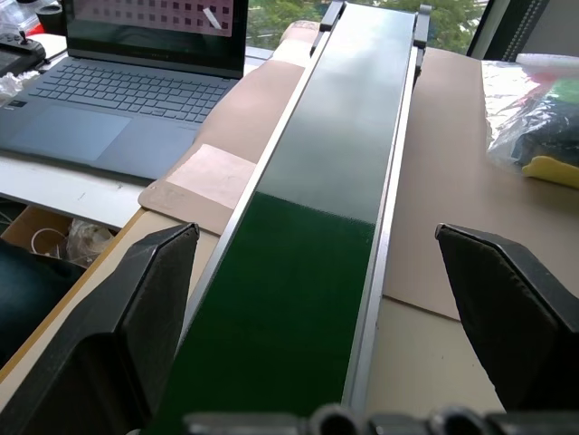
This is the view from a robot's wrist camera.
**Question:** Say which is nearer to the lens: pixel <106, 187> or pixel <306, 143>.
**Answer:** pixel <306, 143>

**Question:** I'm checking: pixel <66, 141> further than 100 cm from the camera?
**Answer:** no

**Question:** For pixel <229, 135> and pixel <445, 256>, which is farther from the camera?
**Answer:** pixel <229, 135>

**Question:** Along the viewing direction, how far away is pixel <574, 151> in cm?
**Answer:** ~30.4 cm

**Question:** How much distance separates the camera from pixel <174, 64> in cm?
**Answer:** ~54.4 cm

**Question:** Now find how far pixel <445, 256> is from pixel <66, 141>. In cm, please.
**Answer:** ~47.1 cm

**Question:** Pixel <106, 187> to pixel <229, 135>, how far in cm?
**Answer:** ~16.7 cm

